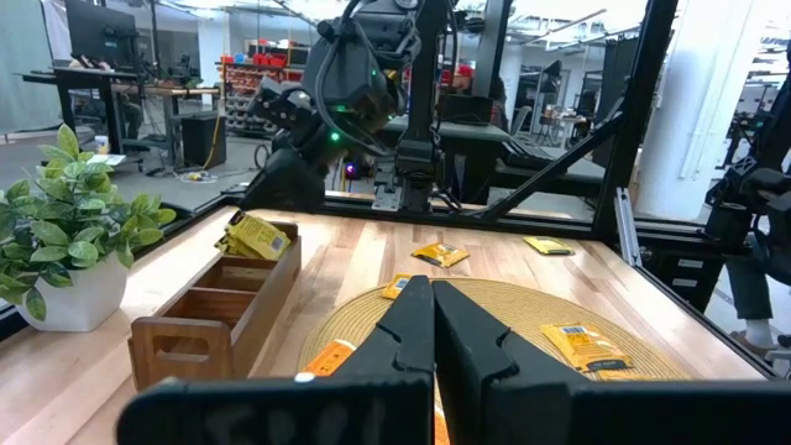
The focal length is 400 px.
lateral delta fingertips to the yellow tea packet at column 262, row 236
[1] right 17.5 cm
[2] left 17.5 cm
2
Along the approach direction, how far must the gripper still advance to reach the yellow tea packet at column 262, row 236?
[1] 20.3 cm
[2] 11.8 cm
[3] 35.0 cm
3
How far must the fingertips go to be at the wooden box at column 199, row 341?
[1] 101.2 cm
[2] 51.3 cm
[3] 26.0 cm
[4] 199.9 cm
3
